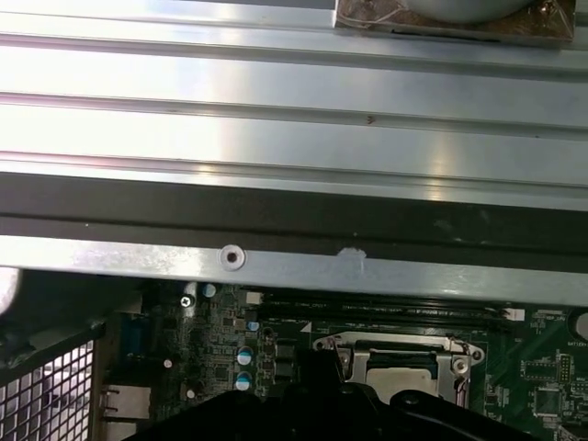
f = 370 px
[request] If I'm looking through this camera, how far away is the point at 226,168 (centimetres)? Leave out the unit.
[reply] 24.8
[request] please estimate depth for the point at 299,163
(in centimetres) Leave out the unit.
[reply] 24.8
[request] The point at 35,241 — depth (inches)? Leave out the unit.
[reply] 2.7
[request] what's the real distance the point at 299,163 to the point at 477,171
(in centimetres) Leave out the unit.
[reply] 12.2
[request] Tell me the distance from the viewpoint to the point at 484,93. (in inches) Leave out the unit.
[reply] 9.8
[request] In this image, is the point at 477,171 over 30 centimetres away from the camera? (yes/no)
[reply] no
